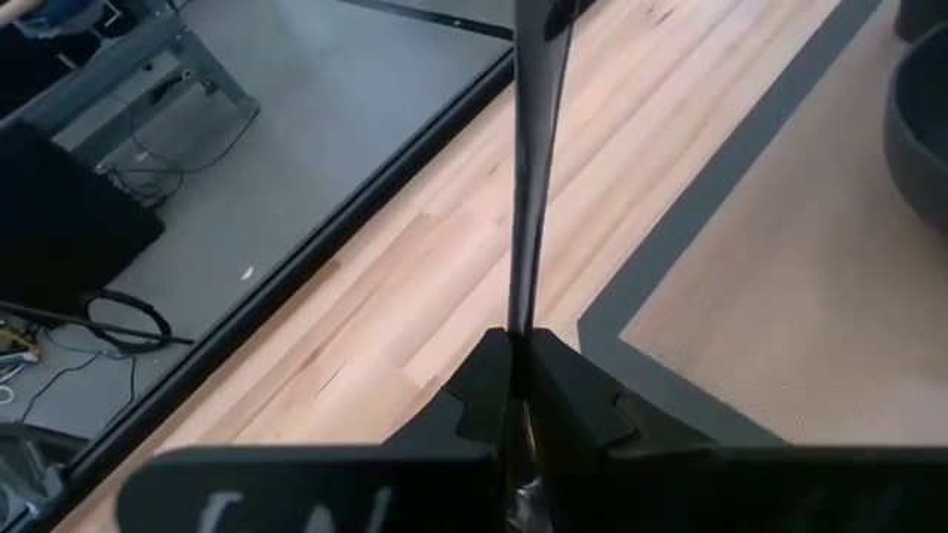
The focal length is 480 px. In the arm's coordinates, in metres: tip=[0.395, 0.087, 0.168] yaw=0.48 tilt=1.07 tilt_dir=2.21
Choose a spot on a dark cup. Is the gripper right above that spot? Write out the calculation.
Dark cup: at (916, 108)
Where the gripper would land: (522, 354)
Error right in the picture ≈ 0.199 m
Error up in the picture ≈ 0.169 m
Picture right, in the arm's axes = (cos(yaw), sin(yaw)) = (cos(0.48), sin(0.48)) = (0.887, 0.462)
Picture up, in the arm's axes = (-sin(yaw), cos(yaw)) = (-0.462, 0.887)
Move = error right × picture right + error up × picture up = 0.199 × (0.887, 0.462) + 0.169 × (-0.462, 0.887) = (0.098, 0.242) m
New position = tip + move = (0.395, 0.087) + (0.098, 0.242) = (0.493, 0.329) m
Distance to move = √(0.098² + 0.242²) = 0.261 m
Lined up (within 0.02 m)? 0.261 ≥ 0.02, so no
